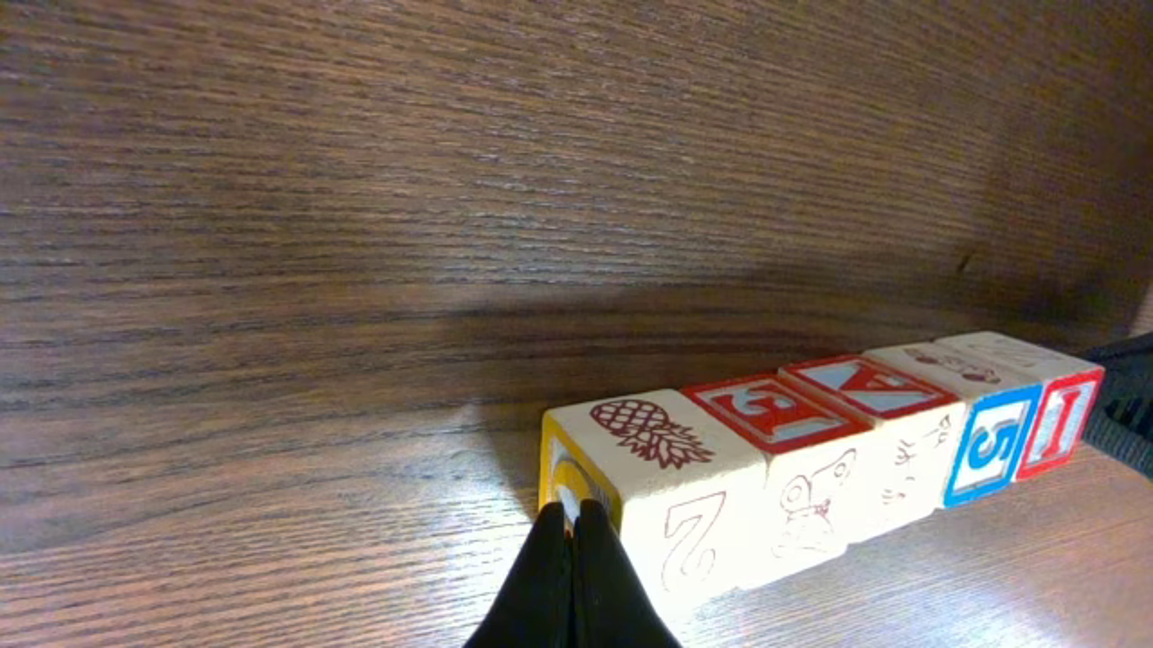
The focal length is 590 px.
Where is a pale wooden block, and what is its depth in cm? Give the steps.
Location: (638, 452)
Opposite edges: (568, 407), (739, 556)
Apparent span = √((739 - 568)² + (556 - 407)²) = 227 px
True span ≈ 4.1 cm
Depth = focal length × true span / apparent span = 590 × 4.1 / 227 = 10.7 cm
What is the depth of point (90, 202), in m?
0.074
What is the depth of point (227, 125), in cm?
7.8
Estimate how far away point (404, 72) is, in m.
0.085
